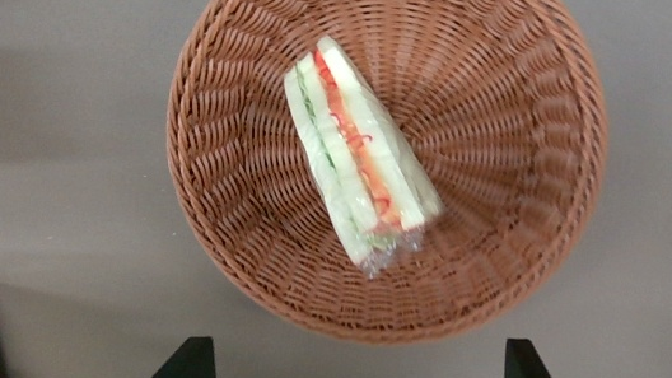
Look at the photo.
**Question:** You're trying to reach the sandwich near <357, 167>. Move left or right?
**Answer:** Left.

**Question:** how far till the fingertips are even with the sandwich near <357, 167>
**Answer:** 12.8 cm.

